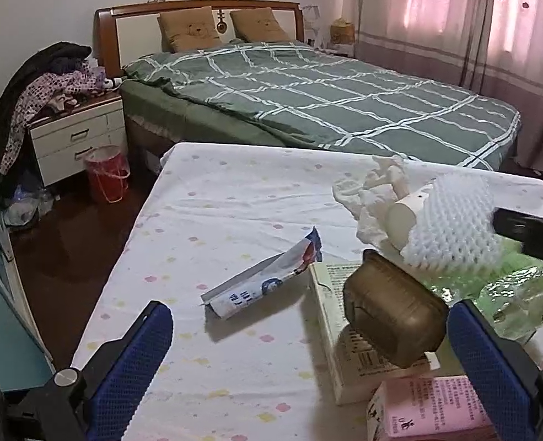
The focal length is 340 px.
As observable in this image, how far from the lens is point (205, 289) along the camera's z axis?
29.7 cm

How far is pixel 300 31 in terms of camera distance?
9.418 ft

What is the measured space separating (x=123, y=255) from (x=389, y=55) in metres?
3.373

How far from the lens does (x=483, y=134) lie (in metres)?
1.221

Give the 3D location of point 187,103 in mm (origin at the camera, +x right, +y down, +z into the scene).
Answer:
(-397, -532, 1471)

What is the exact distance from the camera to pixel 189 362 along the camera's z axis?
234 millimetres

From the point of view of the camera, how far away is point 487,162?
1.013 meters

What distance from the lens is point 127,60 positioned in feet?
6.311

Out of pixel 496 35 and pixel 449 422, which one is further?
pixel 496 35

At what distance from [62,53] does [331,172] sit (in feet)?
5.966

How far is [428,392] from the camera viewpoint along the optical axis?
0.163 meters

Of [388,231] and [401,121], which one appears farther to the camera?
[401,121]

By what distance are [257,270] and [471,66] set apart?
3.112 meters

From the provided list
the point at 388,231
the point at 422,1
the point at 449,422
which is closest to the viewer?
the point at 449,422

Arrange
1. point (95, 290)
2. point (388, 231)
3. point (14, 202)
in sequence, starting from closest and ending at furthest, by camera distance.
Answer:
point (388, 231) < point (95, 290) < point (14, 202)

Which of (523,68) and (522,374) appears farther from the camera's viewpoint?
(523,68)

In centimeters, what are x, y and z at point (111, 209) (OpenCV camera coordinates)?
(-86.1, -5.3, 168.1)

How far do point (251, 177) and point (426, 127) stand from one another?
105.5 cm

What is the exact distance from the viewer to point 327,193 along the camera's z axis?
42.9 cm

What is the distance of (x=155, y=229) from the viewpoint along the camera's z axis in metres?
0.361

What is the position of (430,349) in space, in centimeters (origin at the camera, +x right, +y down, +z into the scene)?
(9.6, 8.1, 18.2)

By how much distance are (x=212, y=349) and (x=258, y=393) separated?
0.051 metres

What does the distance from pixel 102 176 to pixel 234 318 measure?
164.3 centimetres
